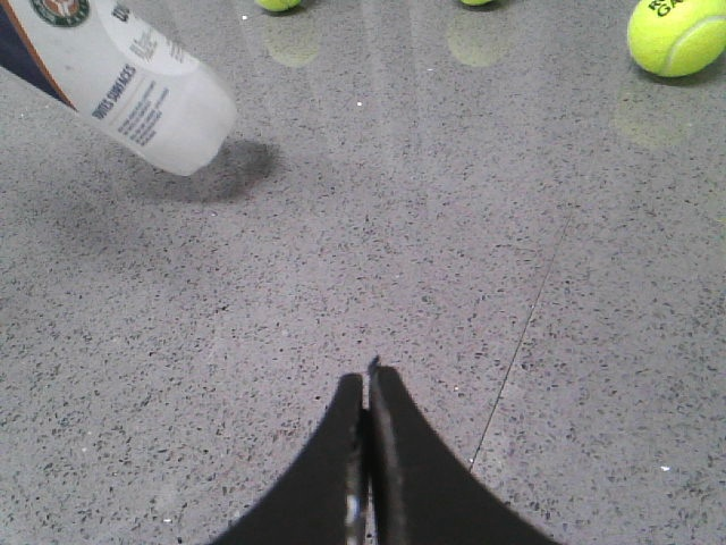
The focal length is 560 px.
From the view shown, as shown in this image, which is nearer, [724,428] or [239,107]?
[724,428]

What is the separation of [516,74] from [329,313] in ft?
0.885

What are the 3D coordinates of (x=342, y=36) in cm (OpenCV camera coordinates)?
(-1.7, -21.7, 54.8)

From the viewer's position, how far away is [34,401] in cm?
30.6

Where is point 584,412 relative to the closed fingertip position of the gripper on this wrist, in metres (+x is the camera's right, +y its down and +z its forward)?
(0.099, 0.038, 0.139)

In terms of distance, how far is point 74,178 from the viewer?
1.472 feet

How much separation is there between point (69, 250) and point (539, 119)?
345 mm

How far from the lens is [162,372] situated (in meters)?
0.306

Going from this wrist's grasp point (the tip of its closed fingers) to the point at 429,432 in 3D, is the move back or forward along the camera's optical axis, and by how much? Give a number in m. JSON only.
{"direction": "back", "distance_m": 0.029}

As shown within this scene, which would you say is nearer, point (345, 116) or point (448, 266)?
point (448, 266)

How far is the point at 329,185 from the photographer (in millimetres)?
394

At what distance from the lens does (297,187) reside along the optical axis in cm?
39.9

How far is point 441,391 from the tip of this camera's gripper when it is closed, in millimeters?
164

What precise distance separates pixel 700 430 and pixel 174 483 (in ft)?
0.774

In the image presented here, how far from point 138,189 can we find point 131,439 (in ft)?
0.689

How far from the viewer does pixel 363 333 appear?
0.303 meters

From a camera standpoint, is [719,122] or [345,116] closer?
[719,122]

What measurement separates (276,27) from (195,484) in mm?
473

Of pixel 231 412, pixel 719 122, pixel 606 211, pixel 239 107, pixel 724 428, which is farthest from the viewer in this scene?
pixel 239 107

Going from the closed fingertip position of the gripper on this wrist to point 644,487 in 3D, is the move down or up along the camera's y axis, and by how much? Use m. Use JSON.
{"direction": "down", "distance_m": 0.061}

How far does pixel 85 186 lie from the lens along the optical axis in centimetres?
43.9

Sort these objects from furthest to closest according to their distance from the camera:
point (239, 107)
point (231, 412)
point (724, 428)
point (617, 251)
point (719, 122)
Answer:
1. point (239, 107)
2. point (719, 122)
3. point (617, 251)
4. point (231, 412)
5. point (724, 428)

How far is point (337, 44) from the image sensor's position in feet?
1.766

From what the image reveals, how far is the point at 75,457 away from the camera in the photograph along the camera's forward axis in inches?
11.01

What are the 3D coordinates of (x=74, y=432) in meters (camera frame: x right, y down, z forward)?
(-0.146, 0.088, 0.289)

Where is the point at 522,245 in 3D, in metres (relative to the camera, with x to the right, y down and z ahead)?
(0.096, -0.008, 0.330)

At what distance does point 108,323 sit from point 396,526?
0.311 m
